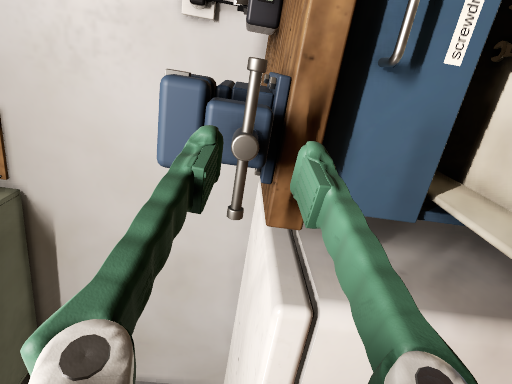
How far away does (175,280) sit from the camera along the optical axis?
1148mm

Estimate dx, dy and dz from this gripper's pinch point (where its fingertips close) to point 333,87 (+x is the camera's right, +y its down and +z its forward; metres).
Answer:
(0.077, -0.089, 0.143)

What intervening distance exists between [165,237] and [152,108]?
0.89 m

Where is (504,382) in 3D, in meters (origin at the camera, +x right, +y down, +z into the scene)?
(0.375, 0.287, 0.478)

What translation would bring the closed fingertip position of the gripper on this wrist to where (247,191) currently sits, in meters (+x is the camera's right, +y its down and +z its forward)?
(-0.029, 0.015, 0.850)

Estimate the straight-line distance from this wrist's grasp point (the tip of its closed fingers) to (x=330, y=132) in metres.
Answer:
0.23

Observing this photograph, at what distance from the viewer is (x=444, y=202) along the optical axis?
0.42 m

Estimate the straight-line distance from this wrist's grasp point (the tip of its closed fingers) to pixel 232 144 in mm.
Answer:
92

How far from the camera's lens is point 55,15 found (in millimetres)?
826

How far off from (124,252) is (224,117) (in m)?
0.22

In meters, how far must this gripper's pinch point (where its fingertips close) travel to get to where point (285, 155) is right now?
0.17

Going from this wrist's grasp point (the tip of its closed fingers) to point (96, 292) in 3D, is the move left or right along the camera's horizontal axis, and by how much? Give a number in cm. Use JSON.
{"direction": "left", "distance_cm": 4.1}

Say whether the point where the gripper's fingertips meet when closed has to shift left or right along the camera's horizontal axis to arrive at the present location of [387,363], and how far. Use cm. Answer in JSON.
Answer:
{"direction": "right", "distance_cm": 3.3}

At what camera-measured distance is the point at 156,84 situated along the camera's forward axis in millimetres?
897

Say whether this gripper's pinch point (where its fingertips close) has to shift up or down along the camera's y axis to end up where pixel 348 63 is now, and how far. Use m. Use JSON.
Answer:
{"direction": "up", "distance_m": 0.125}

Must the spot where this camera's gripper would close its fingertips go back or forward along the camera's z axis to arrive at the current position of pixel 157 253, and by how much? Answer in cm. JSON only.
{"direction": "back", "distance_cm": 7.0}

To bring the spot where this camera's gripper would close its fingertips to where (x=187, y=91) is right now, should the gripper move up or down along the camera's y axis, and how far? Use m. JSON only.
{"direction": "up", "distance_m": 0.074}

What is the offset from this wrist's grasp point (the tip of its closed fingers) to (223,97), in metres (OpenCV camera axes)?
(-0.036, -0.084, 0.163)

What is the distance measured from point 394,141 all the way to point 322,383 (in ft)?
1.18

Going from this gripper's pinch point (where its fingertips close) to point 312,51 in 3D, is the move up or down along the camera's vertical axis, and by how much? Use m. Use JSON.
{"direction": "up", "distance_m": 0.119}
